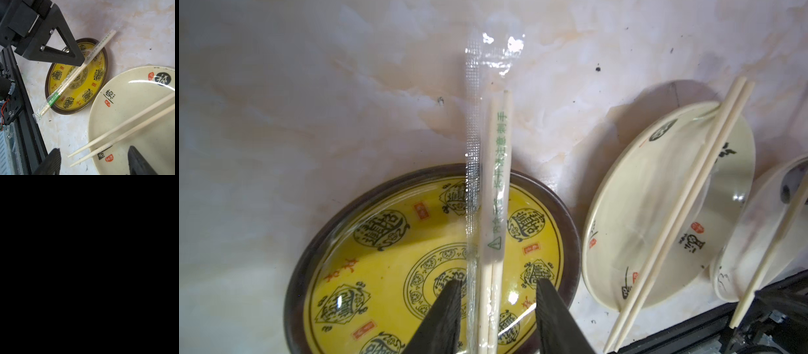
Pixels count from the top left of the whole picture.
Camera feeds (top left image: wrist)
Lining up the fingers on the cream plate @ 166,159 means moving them 7.9 cm right and 3.6 cm down.
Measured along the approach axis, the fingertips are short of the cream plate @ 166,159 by 2.1 cm.
